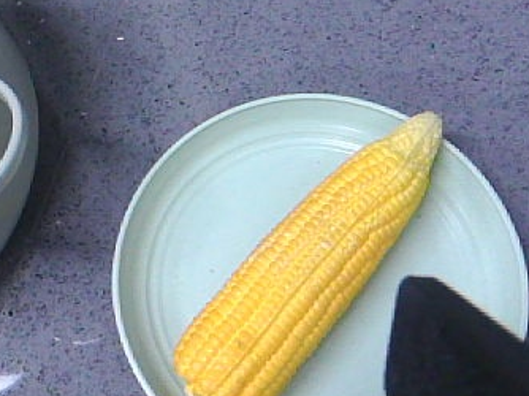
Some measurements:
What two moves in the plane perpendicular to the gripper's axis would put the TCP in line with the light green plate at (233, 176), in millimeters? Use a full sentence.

The in-plane displacement from the gripper axis to the light green plate at (233, 176) amounts to 39 mm to the right and 103 mm down.

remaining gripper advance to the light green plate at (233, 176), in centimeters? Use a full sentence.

The approach-axis offset between the TCP and the light green plate at (233, 176) is 28.7 cm.

